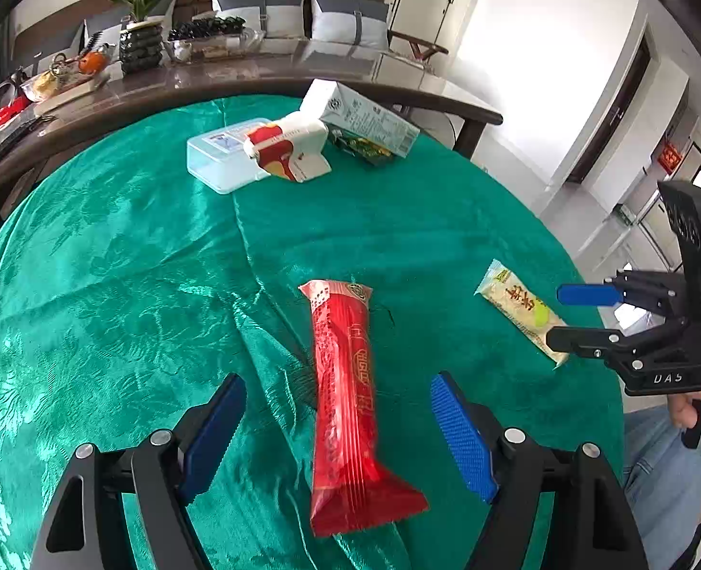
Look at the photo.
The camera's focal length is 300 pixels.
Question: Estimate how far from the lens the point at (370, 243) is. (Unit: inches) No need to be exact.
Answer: 8in

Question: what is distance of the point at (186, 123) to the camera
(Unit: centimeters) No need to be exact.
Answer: 28cm

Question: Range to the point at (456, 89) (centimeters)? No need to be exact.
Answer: 67cm

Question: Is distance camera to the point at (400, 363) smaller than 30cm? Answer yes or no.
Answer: yes

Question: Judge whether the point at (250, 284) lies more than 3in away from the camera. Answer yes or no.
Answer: yes

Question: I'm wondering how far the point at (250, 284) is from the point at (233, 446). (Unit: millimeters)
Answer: 91mm

